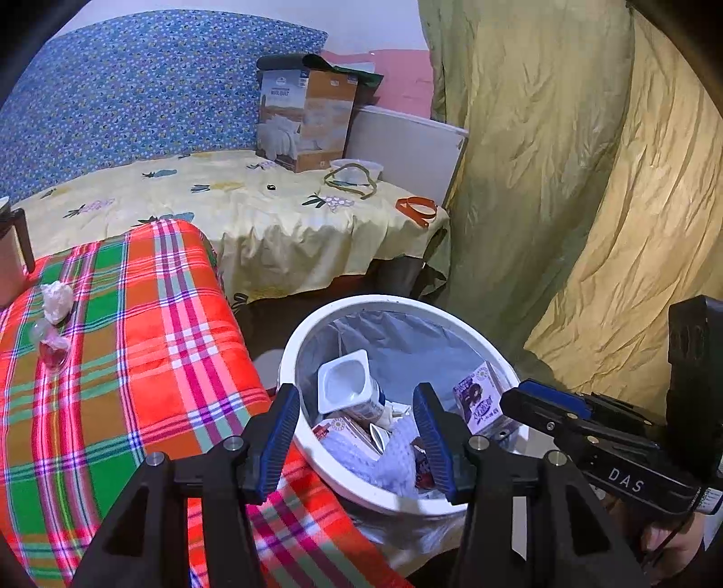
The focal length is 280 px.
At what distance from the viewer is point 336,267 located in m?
0.762

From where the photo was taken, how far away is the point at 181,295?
24.5 centimetres

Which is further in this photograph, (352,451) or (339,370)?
(339,370)

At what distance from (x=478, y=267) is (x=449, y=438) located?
0.992 metres

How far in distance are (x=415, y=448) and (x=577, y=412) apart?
15.4 cm

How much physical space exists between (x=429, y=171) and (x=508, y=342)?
30.18 inches

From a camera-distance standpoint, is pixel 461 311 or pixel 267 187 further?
pixel 461 311

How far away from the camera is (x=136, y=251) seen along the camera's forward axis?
279mm

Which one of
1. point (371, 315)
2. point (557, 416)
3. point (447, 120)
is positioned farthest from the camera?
point (447, 120)

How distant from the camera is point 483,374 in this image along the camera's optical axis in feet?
0.836

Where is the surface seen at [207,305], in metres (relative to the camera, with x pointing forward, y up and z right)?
(0.246, 0.012, -0.149)

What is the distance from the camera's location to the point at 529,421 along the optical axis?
0.439 ft

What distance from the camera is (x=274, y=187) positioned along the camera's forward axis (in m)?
0.802

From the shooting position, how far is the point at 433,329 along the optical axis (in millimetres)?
334

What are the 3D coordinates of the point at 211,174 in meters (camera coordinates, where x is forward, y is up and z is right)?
(0.864, 0.553, -0.568)

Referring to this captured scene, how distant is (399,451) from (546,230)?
0.861m

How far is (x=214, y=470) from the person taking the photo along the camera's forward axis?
6.2cm
